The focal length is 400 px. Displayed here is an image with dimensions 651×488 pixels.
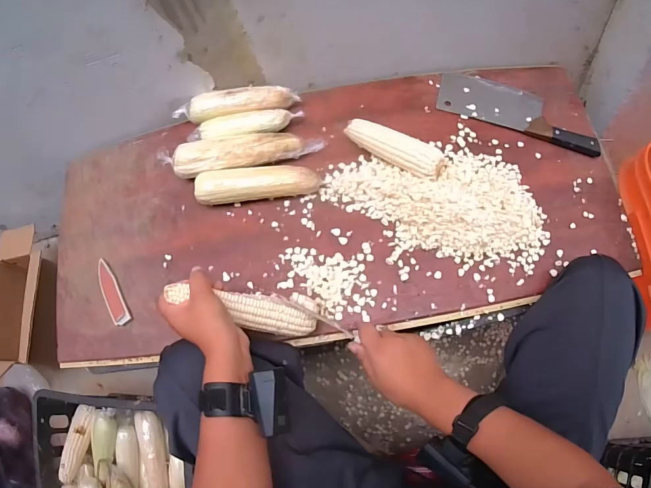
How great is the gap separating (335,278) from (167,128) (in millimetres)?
403

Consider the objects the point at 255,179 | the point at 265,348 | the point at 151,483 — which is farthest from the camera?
the point at 151,483

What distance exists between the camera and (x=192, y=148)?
22.59 inches

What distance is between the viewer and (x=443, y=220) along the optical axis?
0.533m

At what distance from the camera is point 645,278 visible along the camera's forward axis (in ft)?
1.612

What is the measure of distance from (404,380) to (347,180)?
11.65 inches

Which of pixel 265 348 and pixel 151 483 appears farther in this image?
pixel 151 483

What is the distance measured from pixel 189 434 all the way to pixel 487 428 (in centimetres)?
32.4

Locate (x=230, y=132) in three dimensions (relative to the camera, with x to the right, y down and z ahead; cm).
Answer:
(-14.6, -17.4, 59.8)

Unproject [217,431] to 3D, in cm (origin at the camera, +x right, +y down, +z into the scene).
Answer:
(-10.7, 18.6, 36.0)

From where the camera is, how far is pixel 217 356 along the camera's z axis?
0.395 m

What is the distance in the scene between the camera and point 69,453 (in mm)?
604

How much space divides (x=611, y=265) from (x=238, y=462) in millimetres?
484

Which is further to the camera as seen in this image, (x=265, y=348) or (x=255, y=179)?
(x=255, y=179)

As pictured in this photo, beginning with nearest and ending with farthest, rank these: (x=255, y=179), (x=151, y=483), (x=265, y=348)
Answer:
(x=265, y=348) → (x=255, y=179) → (x=151, y=483)

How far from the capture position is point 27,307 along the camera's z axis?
2.330 feet

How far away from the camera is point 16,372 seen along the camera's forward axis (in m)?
0.833

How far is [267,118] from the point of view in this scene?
0.597 m

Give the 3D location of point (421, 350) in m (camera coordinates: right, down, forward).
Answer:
(0.110, 0.121, 0.439)

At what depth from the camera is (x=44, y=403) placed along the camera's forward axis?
0.600 metres

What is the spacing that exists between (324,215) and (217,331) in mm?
244

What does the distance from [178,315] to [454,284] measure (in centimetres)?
35.7
